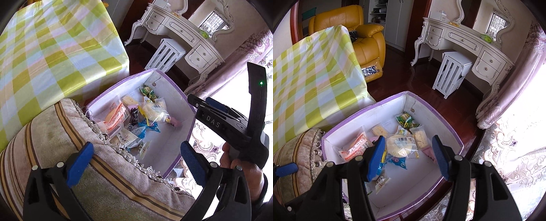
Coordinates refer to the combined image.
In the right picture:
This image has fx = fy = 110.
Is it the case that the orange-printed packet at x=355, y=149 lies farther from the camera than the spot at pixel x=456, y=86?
no
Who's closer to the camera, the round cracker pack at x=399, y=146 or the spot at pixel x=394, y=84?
The round cracker pack at x=399, y=146 is nearer.
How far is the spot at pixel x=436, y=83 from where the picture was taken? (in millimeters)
Its depth is about 1178mm.
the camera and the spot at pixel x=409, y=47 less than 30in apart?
no
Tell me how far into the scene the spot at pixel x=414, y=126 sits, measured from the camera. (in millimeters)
It's about 359mm away.
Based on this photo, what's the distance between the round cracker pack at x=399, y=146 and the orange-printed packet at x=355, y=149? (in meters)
They're about 0.13m apart.
